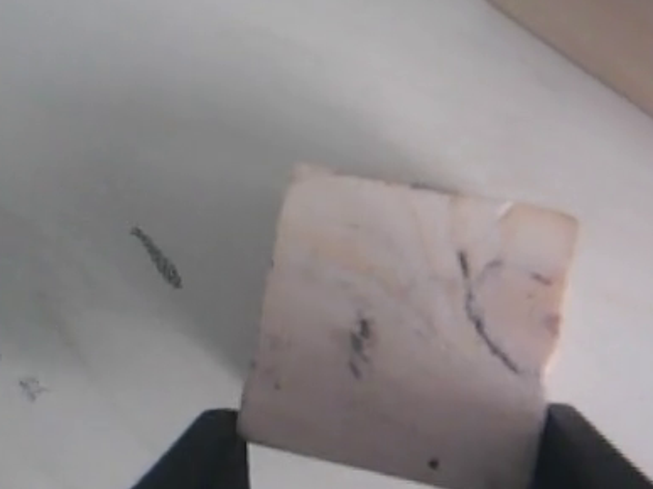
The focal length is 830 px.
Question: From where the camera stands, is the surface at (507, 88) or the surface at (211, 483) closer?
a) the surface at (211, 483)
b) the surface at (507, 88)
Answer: a

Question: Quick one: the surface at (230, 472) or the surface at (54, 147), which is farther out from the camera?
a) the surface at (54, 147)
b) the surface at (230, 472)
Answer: a

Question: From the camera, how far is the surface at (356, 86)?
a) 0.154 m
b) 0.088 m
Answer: a

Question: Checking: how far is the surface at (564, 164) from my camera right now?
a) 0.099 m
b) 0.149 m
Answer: b

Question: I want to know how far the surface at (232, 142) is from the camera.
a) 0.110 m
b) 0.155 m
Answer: b

